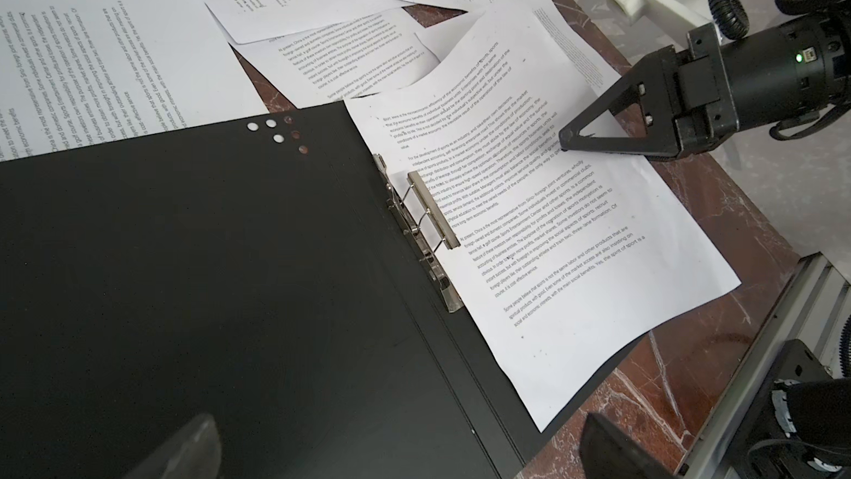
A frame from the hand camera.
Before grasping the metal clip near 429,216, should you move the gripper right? Yes
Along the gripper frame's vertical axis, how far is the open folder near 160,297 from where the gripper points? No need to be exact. Down by 2 inches
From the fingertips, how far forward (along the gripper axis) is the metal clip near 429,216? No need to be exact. 8 inches
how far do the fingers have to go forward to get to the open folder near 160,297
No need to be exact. 5 inches
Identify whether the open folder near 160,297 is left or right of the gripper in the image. Left
